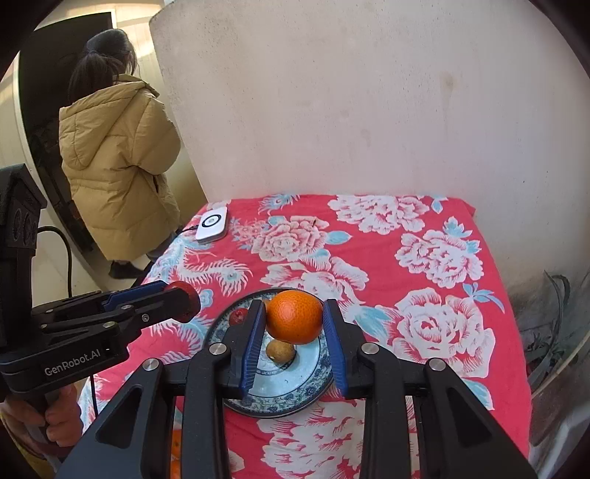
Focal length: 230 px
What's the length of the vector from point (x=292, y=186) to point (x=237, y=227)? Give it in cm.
Roughly 13.4 cm in a straight line.
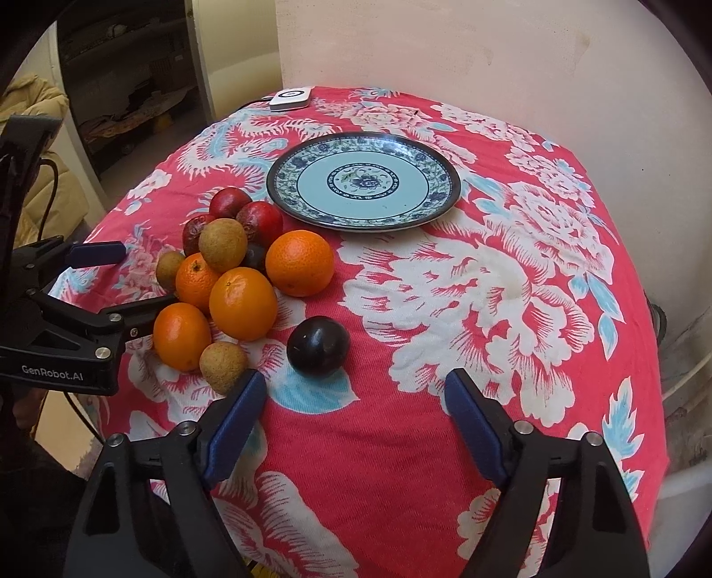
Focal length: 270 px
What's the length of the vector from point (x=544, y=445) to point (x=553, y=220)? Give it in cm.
Roughly 21.3 cm in a straight line.
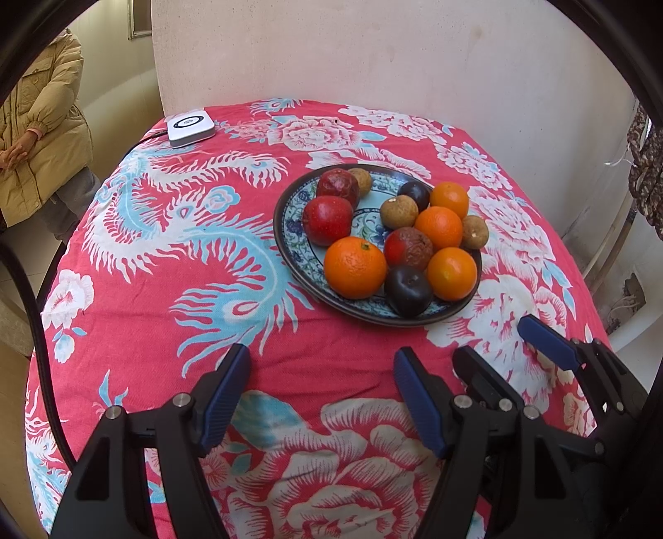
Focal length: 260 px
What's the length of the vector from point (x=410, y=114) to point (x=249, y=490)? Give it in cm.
Roughly 52.2 cm in a straight line.
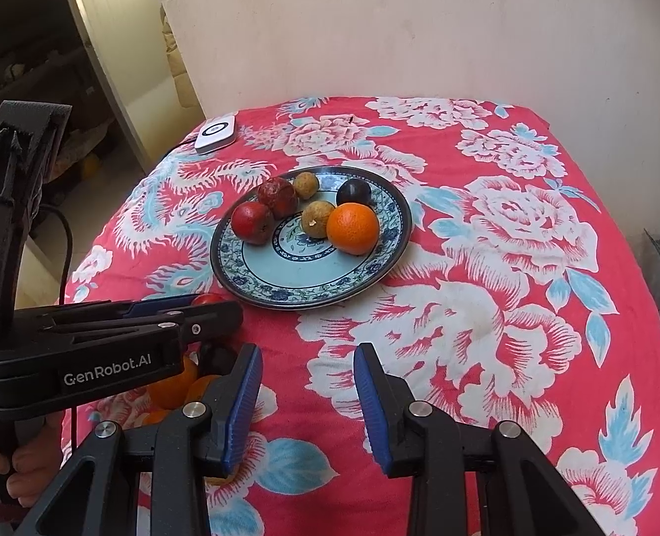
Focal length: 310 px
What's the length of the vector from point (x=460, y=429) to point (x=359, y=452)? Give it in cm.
Roughly 7.2 cm in a straight line.
